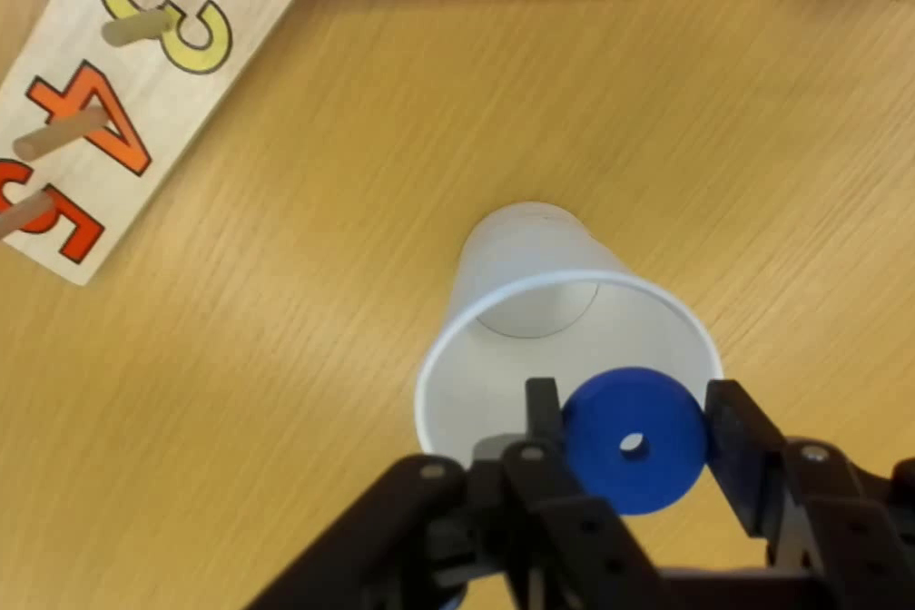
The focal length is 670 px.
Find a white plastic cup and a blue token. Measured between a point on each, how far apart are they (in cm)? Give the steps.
White plastic cup: at (525, 240), depth: about 21.1 cm
Blue token: at (629, 403), depth: about 16.2 cm
Offset across the image: about 5.3 cm
Depth offset = 21.1 - 16.2 = 4.9 cm
Total distance = sqrt(offset across the image^2 + depth offset^2) = sqrt(5.3^2 + 4.9^2) = 7.2 cm
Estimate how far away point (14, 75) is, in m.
0.217
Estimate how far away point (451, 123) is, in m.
0.254
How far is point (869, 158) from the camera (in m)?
0.277
